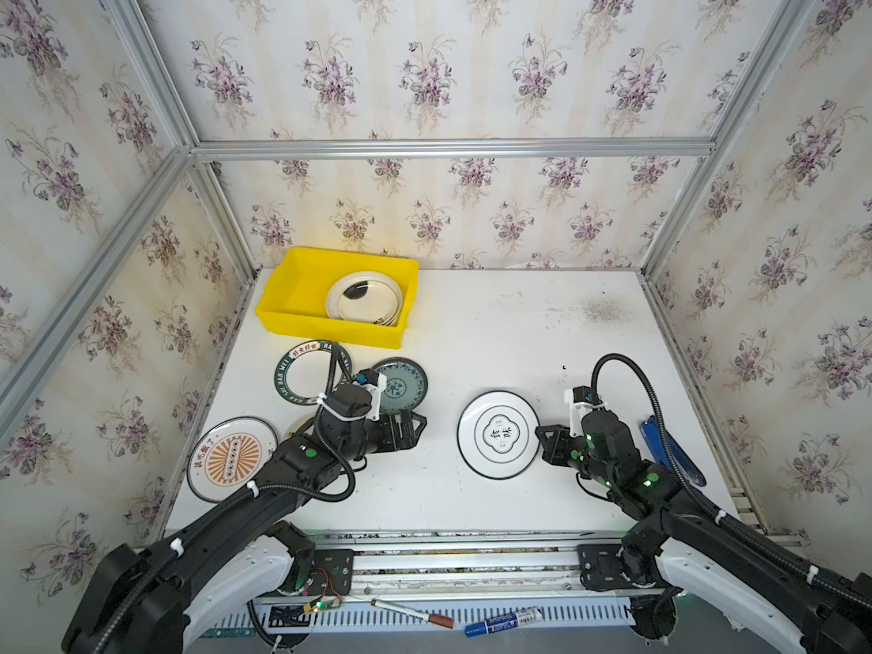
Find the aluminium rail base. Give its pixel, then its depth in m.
(355, 583), 0.731 m
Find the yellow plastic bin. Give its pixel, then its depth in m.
(351, 298), 1.109 m
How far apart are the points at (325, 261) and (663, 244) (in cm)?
95.8
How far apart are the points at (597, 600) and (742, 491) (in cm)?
40.1
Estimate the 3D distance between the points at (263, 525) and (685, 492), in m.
0.551
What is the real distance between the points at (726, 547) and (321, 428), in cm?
54.9
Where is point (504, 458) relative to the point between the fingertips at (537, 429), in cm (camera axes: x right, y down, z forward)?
-6.4, 6.1, 1.1
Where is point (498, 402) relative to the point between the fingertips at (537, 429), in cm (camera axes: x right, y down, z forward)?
-6.8, -4.0, 6.5
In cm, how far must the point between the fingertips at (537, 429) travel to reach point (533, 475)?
10.3
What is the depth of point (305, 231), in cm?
119.8
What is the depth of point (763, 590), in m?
0.484
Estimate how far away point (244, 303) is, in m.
1.217
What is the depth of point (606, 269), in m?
1.289
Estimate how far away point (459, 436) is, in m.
0.900
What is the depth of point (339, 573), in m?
0.734
